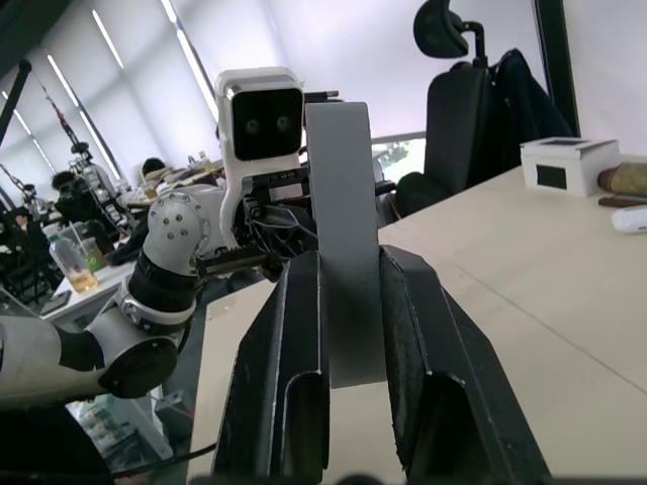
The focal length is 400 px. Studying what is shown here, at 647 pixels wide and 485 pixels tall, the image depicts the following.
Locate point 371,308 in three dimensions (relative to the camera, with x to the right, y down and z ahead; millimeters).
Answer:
(12, 17, 95)

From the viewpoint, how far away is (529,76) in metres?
0.86

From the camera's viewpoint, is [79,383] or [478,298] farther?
[478,298]

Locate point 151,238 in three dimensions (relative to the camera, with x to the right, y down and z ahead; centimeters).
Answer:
(-13.1, 0.1, 30.1)

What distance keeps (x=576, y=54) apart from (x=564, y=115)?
0.475 ft

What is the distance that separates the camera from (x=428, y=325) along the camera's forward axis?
65 mm

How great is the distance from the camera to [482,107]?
87.7cm

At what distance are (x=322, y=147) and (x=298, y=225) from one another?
0.08 meters

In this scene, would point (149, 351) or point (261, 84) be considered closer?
point (261, 84)

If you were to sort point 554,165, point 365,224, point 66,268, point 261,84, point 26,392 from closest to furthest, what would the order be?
point 365,224 < point 261,84 < point 26,392 < point 554,165 < point 66,268

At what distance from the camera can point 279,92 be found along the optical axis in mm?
206

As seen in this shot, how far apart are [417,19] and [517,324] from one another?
0.71m

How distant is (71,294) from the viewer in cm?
122.3

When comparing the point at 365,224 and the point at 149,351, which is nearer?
the point at 365,224

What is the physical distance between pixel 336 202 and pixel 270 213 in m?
0.11

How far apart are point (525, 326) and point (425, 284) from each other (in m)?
0.39

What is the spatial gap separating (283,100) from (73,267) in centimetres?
129.7

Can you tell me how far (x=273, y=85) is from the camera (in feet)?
0.67

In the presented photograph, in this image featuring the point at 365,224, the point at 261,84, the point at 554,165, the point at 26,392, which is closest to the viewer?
the point at 365,224

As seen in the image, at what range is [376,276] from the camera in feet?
0.31

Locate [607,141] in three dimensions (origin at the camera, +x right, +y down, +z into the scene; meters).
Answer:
(0.451, -0.152, 0.616)

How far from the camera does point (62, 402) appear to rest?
301 millimetres

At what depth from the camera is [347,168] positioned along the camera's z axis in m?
0.10
